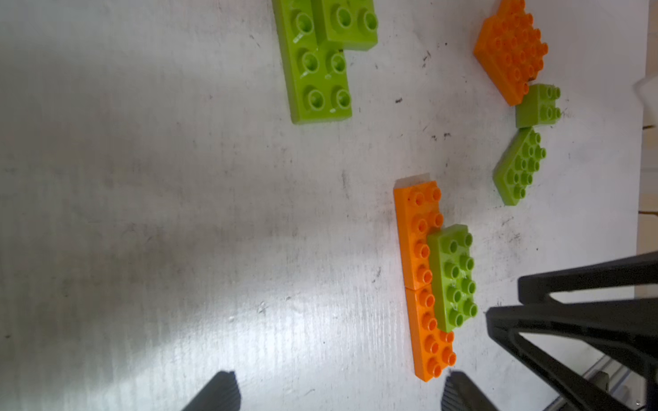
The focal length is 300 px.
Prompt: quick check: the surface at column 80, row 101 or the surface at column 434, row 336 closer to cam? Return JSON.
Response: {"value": "surface at column 80, row 101"}

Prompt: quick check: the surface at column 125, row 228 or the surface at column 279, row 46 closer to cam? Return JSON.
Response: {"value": "surface at column 125, row 228"}

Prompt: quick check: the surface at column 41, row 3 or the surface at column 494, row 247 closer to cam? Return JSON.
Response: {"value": "surface at column 41, row 3"}

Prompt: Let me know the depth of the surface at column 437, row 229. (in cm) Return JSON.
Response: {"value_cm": 19.9}

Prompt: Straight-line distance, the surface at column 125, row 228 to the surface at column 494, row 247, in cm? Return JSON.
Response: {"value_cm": 26.0}

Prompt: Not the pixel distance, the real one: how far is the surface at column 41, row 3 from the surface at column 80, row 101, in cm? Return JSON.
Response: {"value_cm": 3.0}

